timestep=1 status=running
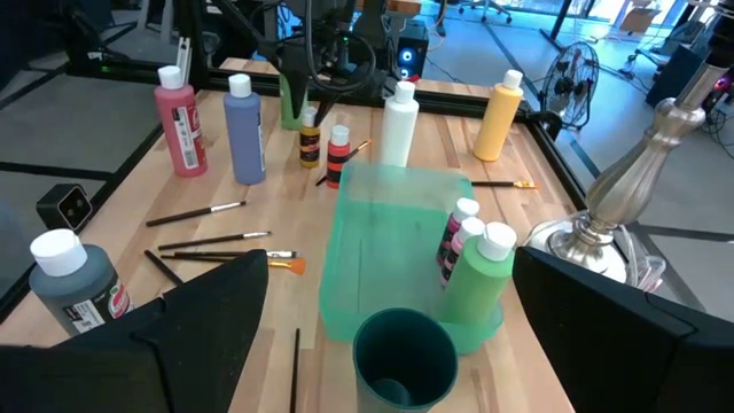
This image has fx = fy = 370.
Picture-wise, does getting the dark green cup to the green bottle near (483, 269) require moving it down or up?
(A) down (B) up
B
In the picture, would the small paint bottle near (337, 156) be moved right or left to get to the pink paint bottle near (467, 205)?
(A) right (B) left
A
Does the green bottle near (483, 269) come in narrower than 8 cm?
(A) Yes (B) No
A
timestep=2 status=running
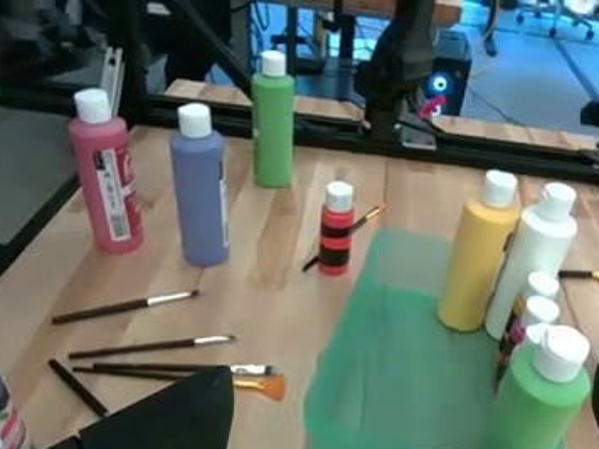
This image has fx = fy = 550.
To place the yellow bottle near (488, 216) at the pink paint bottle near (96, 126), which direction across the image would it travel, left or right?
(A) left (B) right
A
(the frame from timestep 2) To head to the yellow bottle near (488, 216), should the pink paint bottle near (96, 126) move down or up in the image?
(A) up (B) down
B
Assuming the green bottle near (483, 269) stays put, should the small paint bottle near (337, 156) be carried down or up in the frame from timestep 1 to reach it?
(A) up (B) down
B
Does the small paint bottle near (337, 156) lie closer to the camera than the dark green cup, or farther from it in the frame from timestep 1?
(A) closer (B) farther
B
